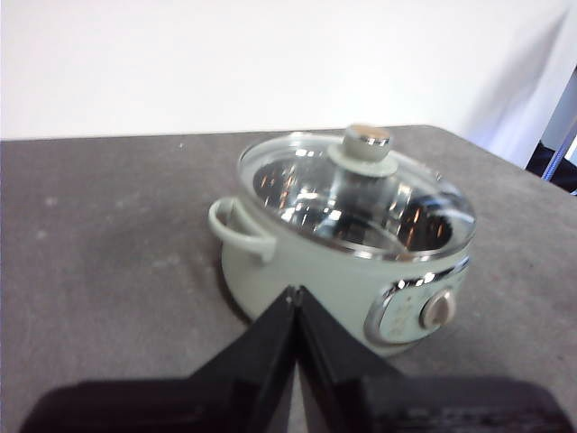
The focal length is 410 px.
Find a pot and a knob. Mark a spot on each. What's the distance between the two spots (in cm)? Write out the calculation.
Pot: pixel (337, 244), depth ~ 31.6 cm
Knob: pixel (439, 308), depth ~ 35.3 cm
Difference across the image ~ 10.8 cm
Depth difference = 35.3 - 31.6 = 3.7 cm
Distance = sqrt(difference across the image**2 + depth difference**2) = sqrt(10.8**2 + 3.7**2) = 11.4 cm
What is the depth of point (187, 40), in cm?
70.5
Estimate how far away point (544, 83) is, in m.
1.346
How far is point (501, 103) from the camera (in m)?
1.261
